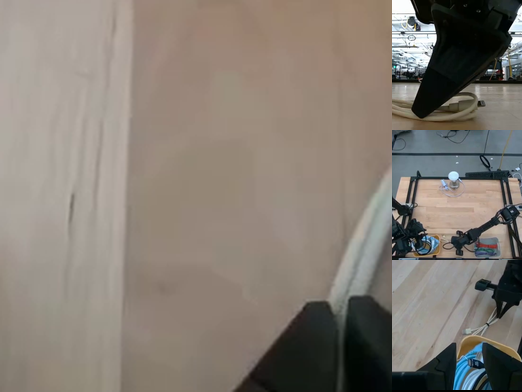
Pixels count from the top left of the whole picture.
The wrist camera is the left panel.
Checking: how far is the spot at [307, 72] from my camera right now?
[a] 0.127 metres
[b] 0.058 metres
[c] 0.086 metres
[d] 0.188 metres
a
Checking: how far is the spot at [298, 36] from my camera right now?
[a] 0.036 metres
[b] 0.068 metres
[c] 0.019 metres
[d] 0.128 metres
d
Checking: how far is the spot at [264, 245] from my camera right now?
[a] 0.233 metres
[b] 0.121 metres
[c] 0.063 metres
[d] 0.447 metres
b
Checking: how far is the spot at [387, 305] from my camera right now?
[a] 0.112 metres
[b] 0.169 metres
a
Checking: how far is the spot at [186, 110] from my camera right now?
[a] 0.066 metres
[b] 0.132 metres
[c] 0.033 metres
b
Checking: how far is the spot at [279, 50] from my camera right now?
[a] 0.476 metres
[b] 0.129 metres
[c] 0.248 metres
b
